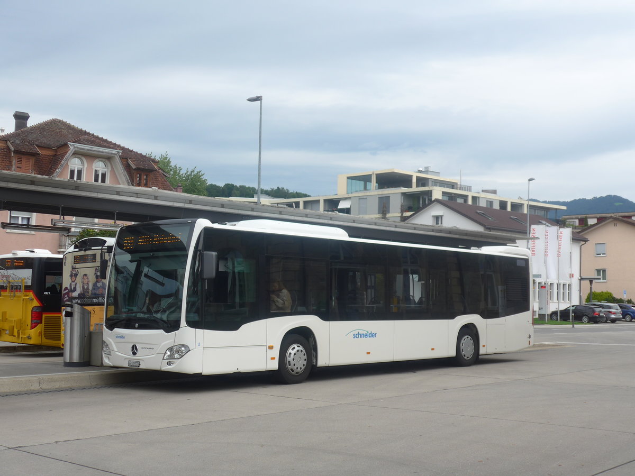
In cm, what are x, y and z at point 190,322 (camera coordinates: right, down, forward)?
(-208, 139, 1202)

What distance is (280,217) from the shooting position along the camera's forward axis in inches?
848

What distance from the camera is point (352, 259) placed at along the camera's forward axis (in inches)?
593

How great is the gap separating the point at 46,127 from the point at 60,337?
3414 cm

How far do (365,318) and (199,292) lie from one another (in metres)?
4.30

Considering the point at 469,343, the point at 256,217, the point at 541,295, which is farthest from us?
the point at 541,295

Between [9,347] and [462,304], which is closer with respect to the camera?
[462,304]

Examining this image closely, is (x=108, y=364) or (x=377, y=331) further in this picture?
(x=377, y=331)

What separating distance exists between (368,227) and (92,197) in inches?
383

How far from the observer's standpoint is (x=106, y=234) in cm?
4112

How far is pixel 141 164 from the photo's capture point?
52.3 m

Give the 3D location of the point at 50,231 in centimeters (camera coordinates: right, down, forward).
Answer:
(-706, -17, 1938)

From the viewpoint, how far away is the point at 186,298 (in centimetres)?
1207

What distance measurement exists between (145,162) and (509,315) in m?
38.6

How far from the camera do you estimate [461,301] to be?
1773 centimetres

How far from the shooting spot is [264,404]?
1104 cm

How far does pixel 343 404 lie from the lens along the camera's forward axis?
1110 centimetres

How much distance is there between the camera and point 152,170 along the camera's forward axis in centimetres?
5231

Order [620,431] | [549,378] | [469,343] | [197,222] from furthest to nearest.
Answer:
1. [469,343]
2. [549,378]
3. [197,222]
4. [620,431]

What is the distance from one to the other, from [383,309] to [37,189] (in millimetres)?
8946

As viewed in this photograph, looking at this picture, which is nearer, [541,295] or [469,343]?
[469,343]

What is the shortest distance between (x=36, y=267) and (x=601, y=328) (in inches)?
1440

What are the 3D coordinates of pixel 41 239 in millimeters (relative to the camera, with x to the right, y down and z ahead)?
(-18152, 87, 48281)
